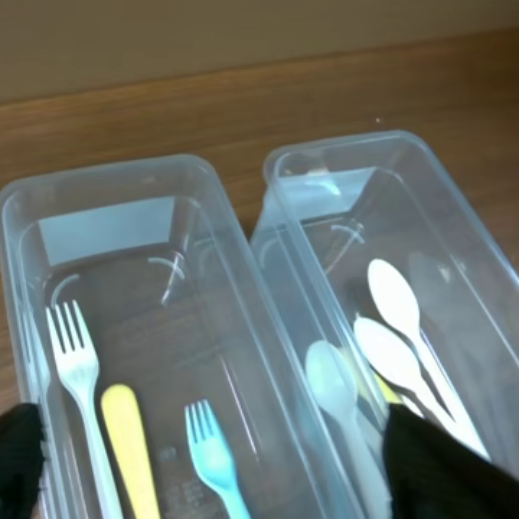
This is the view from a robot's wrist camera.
tcp to the white spoon at pixel (332, 382) along the approach axis, how far
Use millimeters.
Answer:
Looking down the gripper's axis, the fingertips are behind the white spoon at pixel (332, 382) by 188 millimeters.
Needed: the hand-frame displacement taking the fingertips to the light blue fork at pixel (209, 451). Use millimeters.
Answer:
In gripper coordinates, the offset from the fingertips to the light blue fork at pixel (209, 451) is 3 millimeters to the left, 174 millimeters down and 148 millimeters forward.
Which way must you shift to be aligned with the yellow spoon at pixel (120, 402): left or right?
Answer:
The yellow spoon at pixel (120, 402) is positioned to the gripper's left.
Tell me whether the white plastic fork at pixel (75, 353) is left or right of the end effector.
Answer:
To reach the white plastic fork at pixel (75, 353), the hand has to go left.
Camera view: the white spoon at pixel (332, 382) left or right of the gripper?
Answer:
The white spoon at pixel (332, 382) lies to the gripper's right.
